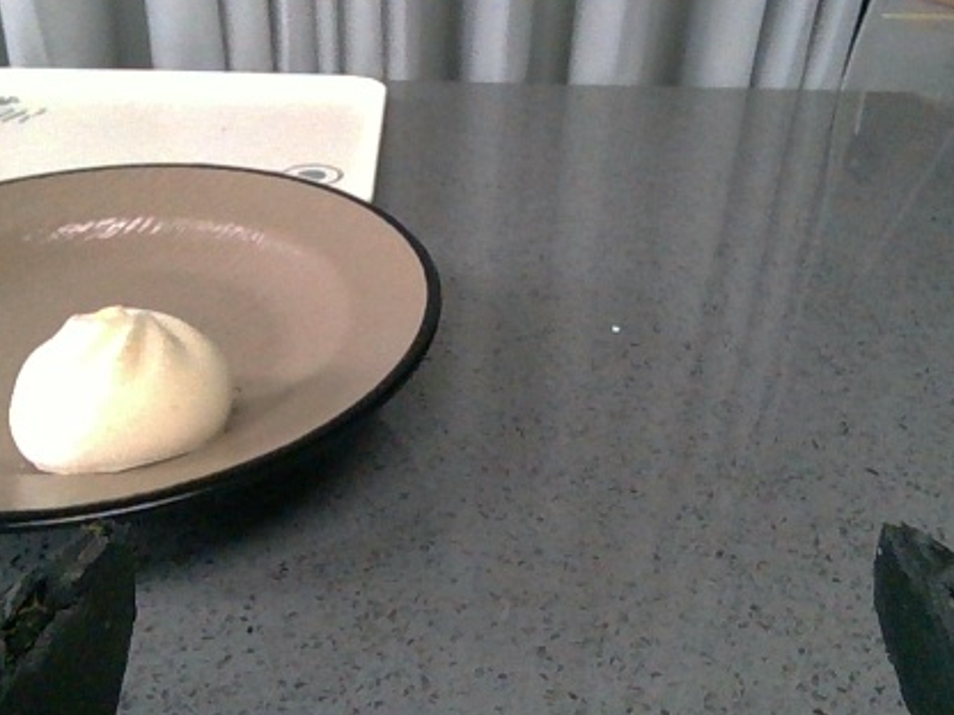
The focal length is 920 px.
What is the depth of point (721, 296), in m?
0.408
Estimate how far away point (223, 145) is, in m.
0.568
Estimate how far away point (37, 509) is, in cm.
20.2
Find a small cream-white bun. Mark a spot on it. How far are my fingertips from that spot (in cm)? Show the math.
Where the fingertips would meet: pixel (483, 551), depth: about 10.0 cm
Small cream-white bun: pixel (127, 390), depth: about 22.5 cm
Ahead = object depth - fingertip depth = 22.5 - 10.0 = 12.5 cm
Right of the fingertips: about -7.8 cm
Down from the fingertips: about -1.1 cm
Total distance = sqrt(ahead^2 + right^2 + down^2) = sqrt(12.5^2 + (-7.8)^2 + (-1.1)^2) = 14.8 cm
